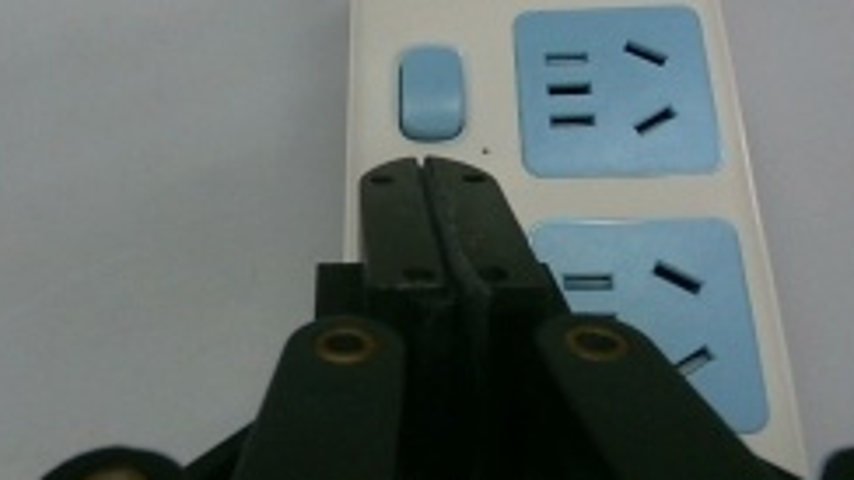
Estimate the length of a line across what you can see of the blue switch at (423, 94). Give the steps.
Real size: about 1.1 cm
Edges: (400, 94), (463, 94)
Size in pixels = 463 - 400 = 63 px
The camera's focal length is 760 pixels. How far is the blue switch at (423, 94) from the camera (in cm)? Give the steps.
Depth = focal length * real size / size in pixels = 760 * 1.1 / 63 = 13.3 cm
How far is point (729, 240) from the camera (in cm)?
12.4
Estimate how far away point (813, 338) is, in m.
0.145
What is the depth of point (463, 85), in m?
0.140
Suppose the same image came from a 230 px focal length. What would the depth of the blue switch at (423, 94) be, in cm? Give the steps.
Depth = focal length * real size / size in pixels = 230 * 1.1 / 63 = 4.0 cm
